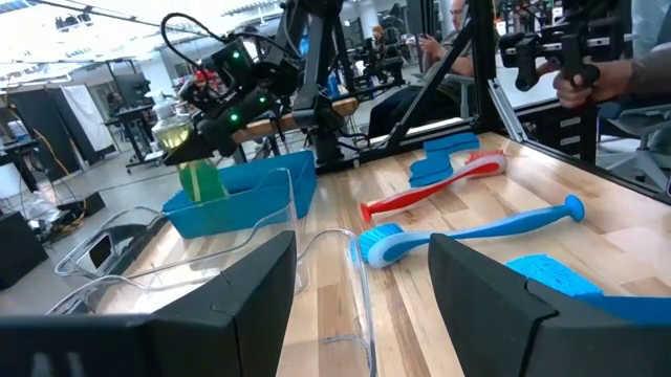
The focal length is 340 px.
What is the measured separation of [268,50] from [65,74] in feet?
17.30

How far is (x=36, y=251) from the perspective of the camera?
3340mm

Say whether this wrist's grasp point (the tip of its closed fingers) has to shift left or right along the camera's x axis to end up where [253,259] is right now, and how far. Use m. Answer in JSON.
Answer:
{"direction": "left", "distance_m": 0.031}

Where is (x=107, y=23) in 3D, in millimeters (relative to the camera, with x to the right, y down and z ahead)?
(-3033, -2216, 4414)

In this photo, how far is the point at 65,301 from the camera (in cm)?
48.7

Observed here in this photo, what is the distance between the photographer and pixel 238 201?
583 mm

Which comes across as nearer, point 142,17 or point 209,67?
point 209,67

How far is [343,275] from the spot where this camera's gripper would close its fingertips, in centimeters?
31.4

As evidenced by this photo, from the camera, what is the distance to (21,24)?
4163 mm

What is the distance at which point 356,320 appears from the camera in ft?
1.10

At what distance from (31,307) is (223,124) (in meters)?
3.07

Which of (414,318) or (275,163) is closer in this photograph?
(414,318)

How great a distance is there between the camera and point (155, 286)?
1.620ft

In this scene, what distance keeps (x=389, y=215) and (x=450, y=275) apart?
44.0 cm

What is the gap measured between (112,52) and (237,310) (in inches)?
223.69

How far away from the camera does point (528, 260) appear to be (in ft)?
1.09

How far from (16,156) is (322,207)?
5.09 metres

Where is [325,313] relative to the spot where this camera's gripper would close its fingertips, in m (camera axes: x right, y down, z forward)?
(-0.023, 0.109, 0.247)

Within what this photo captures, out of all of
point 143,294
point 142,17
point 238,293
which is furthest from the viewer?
point 142,17

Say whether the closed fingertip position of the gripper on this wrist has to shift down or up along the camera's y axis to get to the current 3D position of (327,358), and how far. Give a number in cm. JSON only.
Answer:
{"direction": "down", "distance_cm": 13.0}

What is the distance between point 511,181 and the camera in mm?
532

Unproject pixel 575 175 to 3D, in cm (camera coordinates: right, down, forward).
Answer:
(35.2, -2.5, 50.0)

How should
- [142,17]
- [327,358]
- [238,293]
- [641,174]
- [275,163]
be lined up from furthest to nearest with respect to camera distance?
1. [142,17]
2. [641,174]
3. [275,163]
4. [327,358]
5. [238,293]

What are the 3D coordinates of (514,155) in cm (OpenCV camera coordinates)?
(32.6, -6.8, 62.6)

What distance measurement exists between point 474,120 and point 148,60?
16.766ft

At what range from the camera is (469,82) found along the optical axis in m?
0.78
